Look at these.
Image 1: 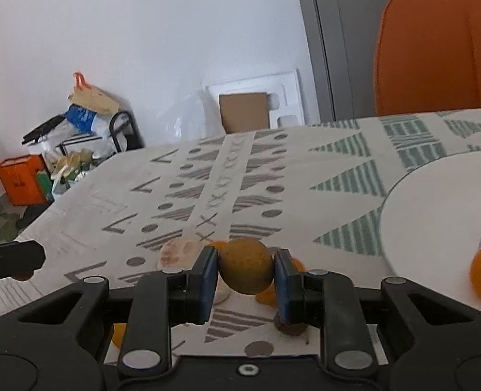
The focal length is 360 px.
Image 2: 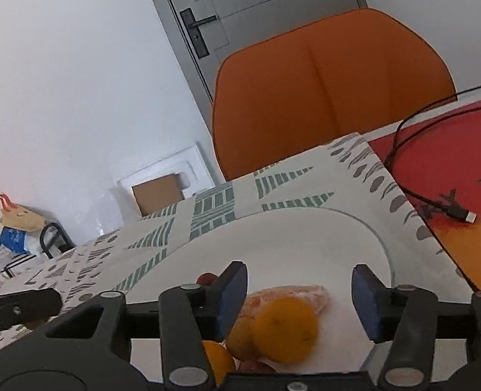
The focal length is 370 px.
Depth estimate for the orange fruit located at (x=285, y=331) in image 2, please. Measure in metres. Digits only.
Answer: 0.2
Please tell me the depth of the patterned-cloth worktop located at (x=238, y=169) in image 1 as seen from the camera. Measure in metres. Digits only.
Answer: 0.4
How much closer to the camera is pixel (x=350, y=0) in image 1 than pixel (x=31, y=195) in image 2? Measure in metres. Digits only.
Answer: 0.5
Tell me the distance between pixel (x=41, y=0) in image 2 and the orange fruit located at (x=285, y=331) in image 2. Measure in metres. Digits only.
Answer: 1.9
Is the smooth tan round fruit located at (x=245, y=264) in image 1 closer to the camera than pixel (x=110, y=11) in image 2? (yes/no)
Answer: yes
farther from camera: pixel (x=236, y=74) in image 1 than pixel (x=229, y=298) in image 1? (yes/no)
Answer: yes
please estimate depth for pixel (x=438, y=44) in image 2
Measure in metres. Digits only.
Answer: 1.0
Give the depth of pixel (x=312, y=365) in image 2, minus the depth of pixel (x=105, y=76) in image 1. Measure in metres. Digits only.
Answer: -1.6
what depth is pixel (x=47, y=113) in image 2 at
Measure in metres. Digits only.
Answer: 1.6
